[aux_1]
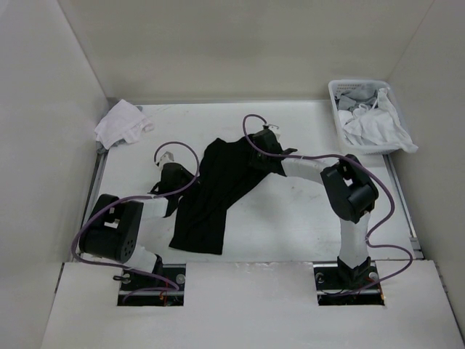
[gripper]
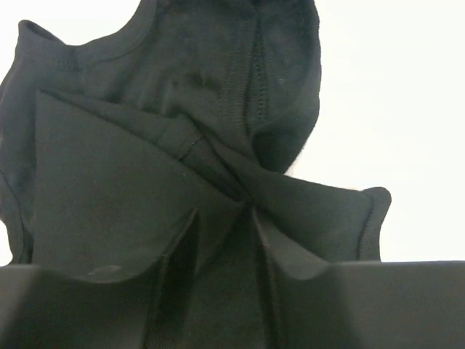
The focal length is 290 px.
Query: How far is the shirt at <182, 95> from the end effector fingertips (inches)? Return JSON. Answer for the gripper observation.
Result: {"answer_in": 2.8}
